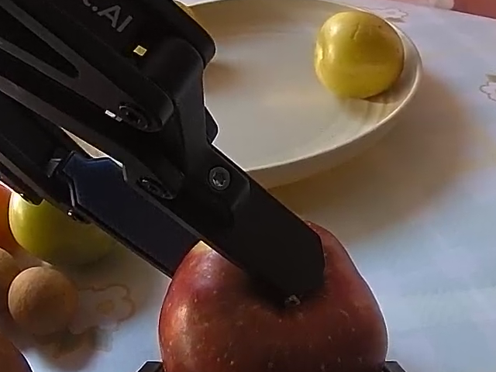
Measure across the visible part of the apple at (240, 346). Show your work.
True span ≈ 5.2 cm
Edge pixels: (162, 361), (383, 321)
Apparent span = √((383 − 162)² + (361 − 321)²) = 225 px
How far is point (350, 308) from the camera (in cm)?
12.9
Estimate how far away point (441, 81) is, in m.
0.32
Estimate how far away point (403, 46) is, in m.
0.30
